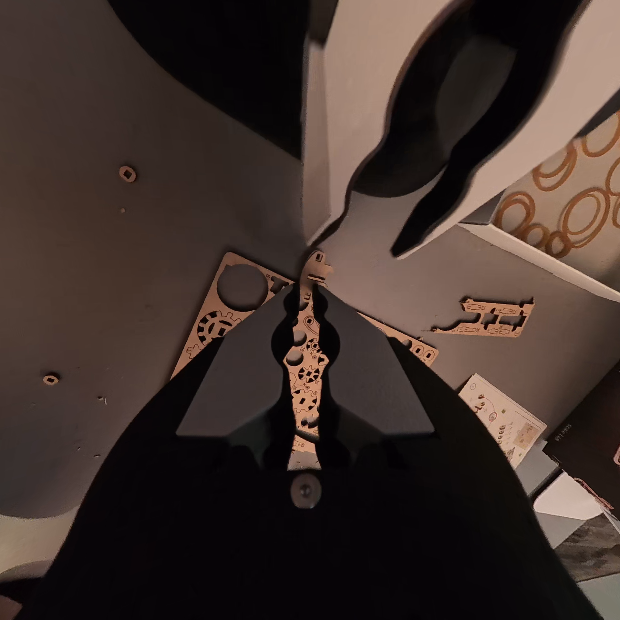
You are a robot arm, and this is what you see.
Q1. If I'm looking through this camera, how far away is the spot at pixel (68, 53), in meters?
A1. 0.113 meters

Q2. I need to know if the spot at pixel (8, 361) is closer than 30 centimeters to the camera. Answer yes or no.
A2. Yes

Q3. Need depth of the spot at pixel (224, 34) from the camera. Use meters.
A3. 0.107 meters

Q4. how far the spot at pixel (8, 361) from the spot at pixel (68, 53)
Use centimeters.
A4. 16.8 centimeters

